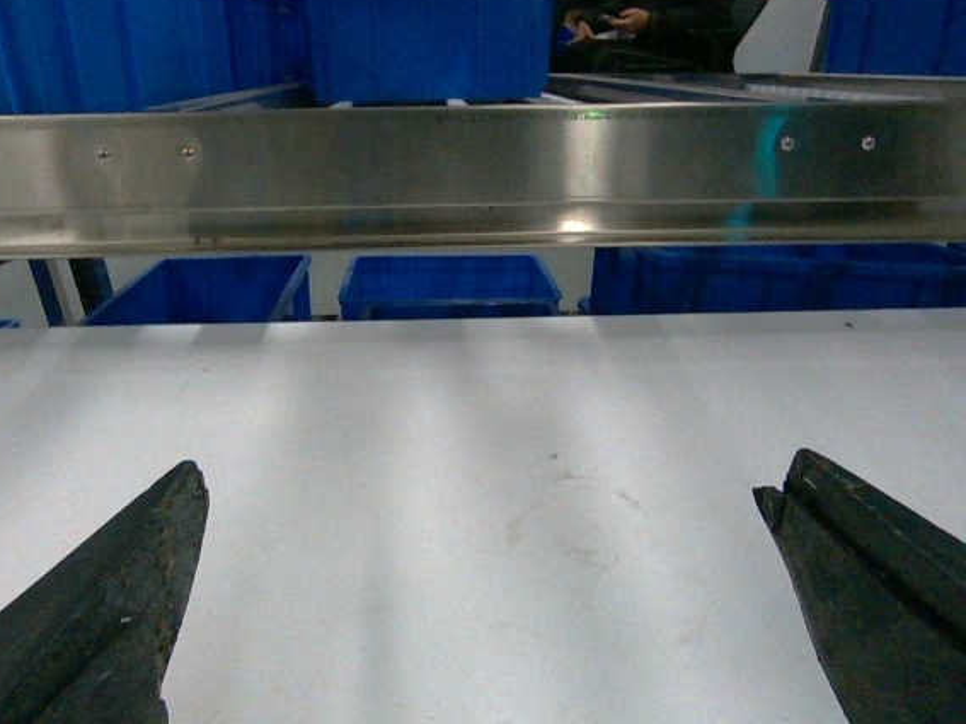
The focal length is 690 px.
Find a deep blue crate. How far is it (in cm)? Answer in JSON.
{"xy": [218, 281], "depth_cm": 148.3}
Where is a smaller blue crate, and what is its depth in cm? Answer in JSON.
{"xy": [486, 276], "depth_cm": 150.8}
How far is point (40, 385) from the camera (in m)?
0.498
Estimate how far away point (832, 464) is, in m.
0.095
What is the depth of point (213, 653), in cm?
31.0
